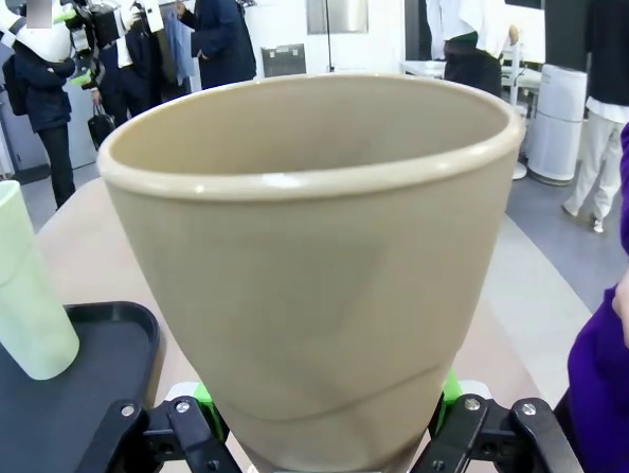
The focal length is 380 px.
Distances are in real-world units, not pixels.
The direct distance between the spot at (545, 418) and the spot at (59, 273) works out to 50 centimetres.
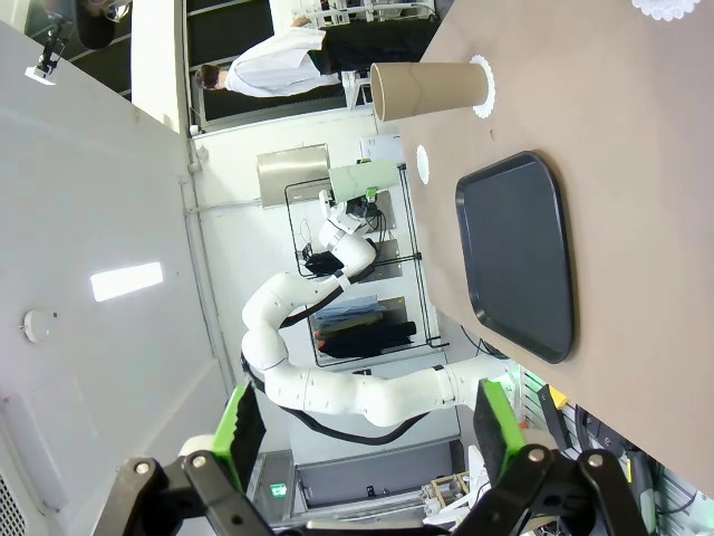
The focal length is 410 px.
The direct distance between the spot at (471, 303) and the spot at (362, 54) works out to 191 centimetres.
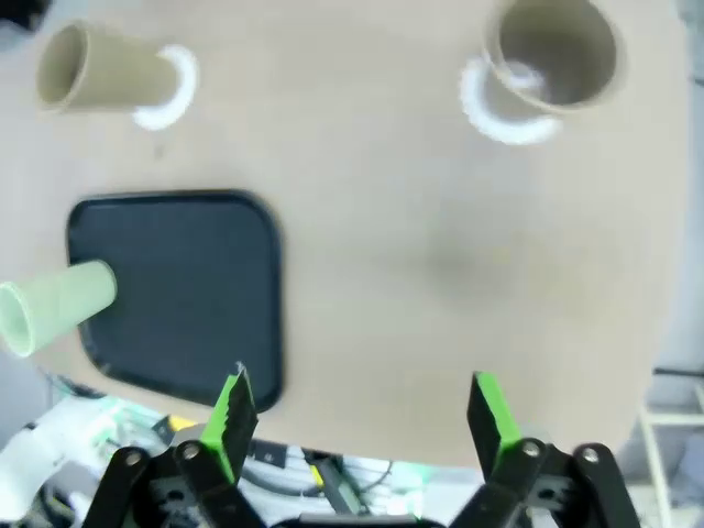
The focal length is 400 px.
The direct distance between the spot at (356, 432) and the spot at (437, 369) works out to 13 centimetres.
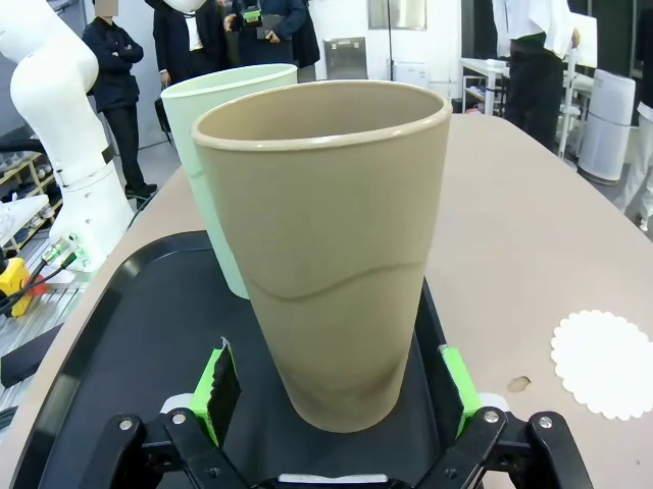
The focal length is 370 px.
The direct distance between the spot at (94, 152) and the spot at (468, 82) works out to 305 centimetres.
